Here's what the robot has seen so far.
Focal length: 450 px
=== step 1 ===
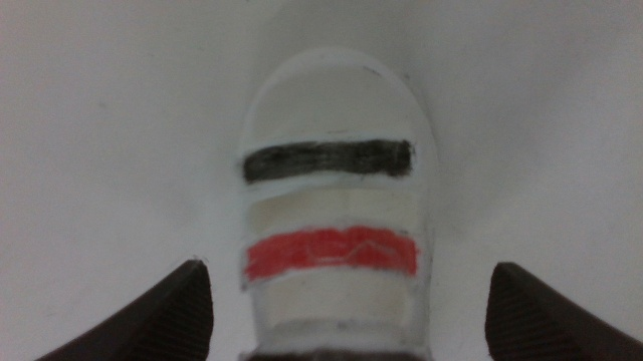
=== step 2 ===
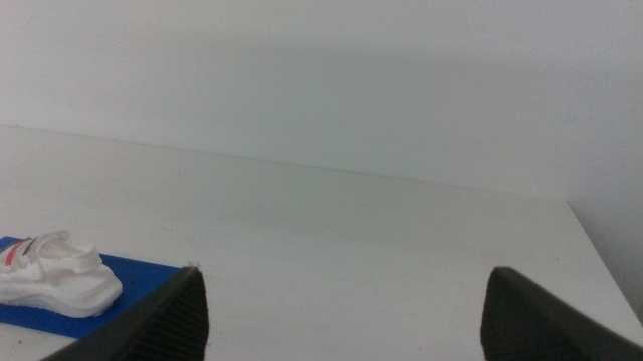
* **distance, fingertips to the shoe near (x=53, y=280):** 13.1 in.
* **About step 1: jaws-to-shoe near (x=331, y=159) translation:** Left by 0.2 in, up by 1.4 in, forward by 0.4 in.
